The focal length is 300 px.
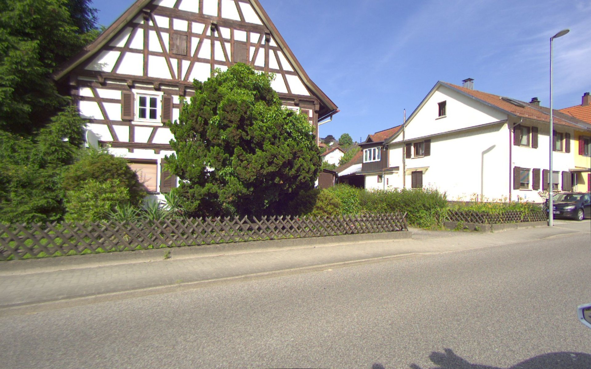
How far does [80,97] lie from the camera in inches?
404

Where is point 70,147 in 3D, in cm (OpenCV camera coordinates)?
(-683, -113, 909)

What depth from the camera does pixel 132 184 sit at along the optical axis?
10055 mm

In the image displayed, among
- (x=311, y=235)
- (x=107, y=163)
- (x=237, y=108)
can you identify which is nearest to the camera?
(x=237, y=108)

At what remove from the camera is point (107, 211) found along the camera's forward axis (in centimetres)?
713

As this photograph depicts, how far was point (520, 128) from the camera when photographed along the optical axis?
18.9 m

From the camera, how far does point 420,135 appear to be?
23377mm

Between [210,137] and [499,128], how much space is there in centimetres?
1827

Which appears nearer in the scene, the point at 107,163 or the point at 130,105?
the point at 107,163

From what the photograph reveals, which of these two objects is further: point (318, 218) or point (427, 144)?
point (427, 144)

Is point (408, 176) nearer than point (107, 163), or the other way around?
point (107, 163)

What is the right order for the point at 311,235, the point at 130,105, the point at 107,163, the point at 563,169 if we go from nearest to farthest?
the point at 311,235, the point at 107,163, the point at 130,105, the point at 563,169

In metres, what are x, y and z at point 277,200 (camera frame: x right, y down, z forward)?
(-0.61, 0.39, 9.28)

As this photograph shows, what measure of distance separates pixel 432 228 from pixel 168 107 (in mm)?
11066

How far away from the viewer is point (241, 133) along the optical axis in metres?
7.18

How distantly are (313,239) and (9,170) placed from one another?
813 cm

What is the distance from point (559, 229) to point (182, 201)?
42.5 ft

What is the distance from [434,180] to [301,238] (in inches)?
721

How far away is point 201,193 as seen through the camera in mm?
7600

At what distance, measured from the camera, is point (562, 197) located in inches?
700

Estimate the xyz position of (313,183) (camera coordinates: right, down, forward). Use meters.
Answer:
(0.50, -0.10, 9.50)

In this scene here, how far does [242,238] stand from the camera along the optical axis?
274 inches

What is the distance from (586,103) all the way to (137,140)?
4470 cm
